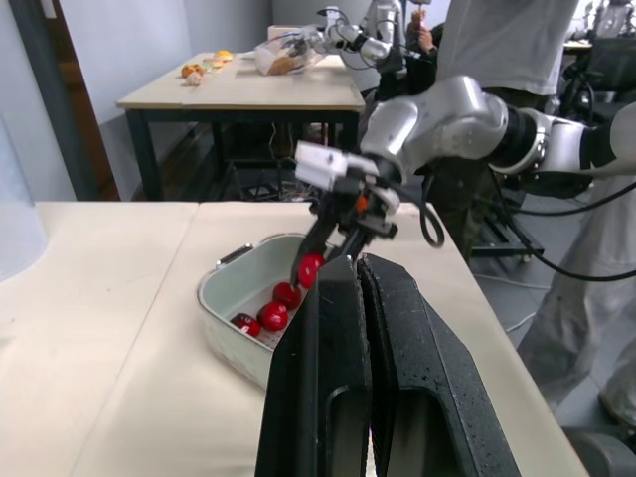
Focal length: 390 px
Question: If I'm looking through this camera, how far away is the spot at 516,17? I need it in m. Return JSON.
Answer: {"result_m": 0.916}

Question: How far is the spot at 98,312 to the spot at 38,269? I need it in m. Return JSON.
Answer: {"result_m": 0.138}

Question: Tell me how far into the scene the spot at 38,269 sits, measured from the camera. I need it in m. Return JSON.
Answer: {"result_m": 0.500}

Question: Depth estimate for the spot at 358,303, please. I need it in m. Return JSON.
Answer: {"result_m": 0.072}

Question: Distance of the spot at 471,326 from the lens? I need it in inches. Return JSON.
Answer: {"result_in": 16.9}

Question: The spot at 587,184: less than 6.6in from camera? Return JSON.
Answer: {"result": false}

